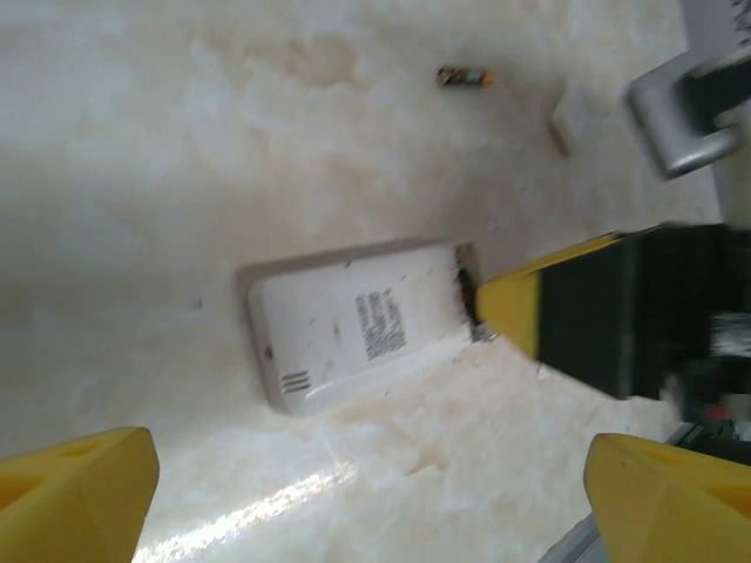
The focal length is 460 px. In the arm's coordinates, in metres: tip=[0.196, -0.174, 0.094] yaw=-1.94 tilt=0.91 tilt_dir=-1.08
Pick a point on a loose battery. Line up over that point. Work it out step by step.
Loose battery: at (466, 77)
Where the gripper would land: (211, 418)
Error right in the image ≈ 0.129 m
Error up in the image ≈ 0.181 m
Image right, in the arm's axes = (cos(yaw), sin(yaw)) = (cos(-1.94), sin(-1.94)) = (-0.361, -0.933)
Image up, in the arm's axes = (-sin(yaw), cos(yaw)) = (0.933, -0.361)
Move = error right × image right + error up × image up = 0.129 × (-0.361, -0.933) + 0.181 × (0.933, -0.361) = (0.122, -0.186) m
Goal = tip + move = (0.196, -0.174) + (0.122, -0.186) = (0.318, -0.360) m
Distance to move = √(0.122² + (-0.186)²) = 0.222 m
Already lined up (within 0.02 m)? 0.222 ≥ 0.02, so no
